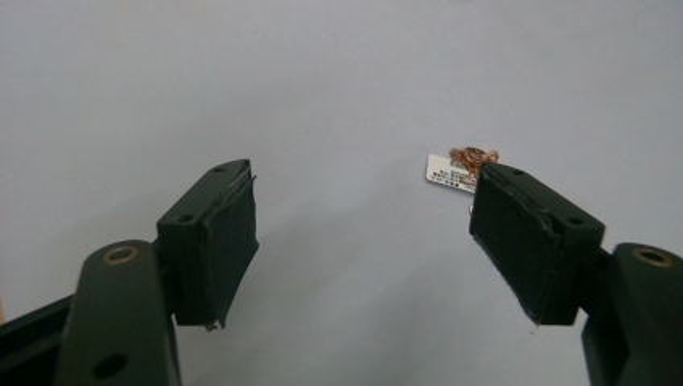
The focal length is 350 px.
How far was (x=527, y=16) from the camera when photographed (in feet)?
0.724

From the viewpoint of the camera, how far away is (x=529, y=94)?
0.187 m

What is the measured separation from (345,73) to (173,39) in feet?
0.265

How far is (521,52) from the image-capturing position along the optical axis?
20.3 cm

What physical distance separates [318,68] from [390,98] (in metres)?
0.038

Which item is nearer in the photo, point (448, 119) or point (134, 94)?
point (134, 94)

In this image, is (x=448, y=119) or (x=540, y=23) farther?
(x=540, y=23)

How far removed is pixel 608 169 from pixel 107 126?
227 mm

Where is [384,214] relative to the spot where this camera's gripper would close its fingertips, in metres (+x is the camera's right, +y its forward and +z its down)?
(0.007, 0.027, 0.007)

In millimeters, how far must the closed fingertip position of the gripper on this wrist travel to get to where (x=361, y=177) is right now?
34

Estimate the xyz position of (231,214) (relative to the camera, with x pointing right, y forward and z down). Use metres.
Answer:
(-0.026, 0.083, 0.005)

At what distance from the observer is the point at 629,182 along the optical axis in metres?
0.172

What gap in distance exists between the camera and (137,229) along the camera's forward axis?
11.9 cm

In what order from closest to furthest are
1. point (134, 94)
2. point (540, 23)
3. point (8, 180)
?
point (8, 180) < point (134, 94) < point (540, 23)

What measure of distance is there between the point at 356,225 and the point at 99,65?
0.418ft

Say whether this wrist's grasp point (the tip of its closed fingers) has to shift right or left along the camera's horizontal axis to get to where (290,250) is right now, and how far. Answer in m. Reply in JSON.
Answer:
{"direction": "left", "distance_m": 0.028}

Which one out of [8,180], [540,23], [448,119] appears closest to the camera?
[8,180]

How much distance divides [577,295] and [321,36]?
6.20 inches

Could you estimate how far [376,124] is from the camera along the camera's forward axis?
0.158m

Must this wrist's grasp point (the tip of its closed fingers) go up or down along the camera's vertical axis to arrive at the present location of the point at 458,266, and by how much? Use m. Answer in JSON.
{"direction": "down", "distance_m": 0.026}

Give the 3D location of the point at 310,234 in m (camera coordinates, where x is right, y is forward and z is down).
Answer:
(-0.012, 0.130, 0.015)

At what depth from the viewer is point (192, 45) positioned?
0.160 m

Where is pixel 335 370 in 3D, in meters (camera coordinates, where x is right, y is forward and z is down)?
(-0.002, 0.111, 0.056)

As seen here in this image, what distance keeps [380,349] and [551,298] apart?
0.197 feet

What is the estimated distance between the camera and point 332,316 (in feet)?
0.387

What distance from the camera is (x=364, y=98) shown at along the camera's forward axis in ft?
0.538

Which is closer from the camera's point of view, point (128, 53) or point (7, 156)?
point (7, 156)
